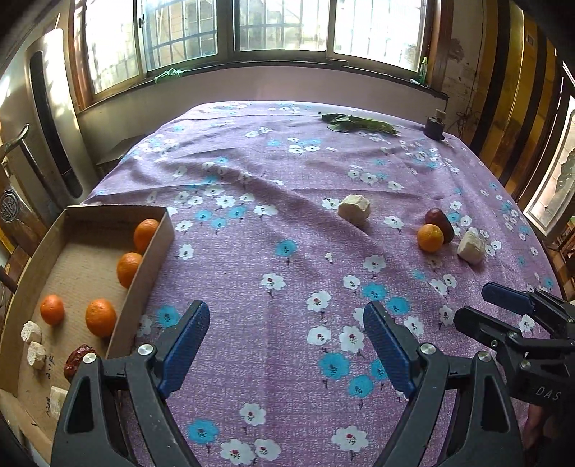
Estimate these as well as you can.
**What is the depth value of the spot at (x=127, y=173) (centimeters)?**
31.6 centimeters

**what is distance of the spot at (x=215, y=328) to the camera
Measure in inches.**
6.5 inches

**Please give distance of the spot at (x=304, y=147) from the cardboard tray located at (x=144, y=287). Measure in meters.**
0.335 meters

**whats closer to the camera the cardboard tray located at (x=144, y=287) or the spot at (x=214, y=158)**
the cardboard tray located at (x=144, y=287)

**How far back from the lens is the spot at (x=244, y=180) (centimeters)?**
27.7 centimeters

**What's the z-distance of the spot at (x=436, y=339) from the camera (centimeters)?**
15.4 centimeters

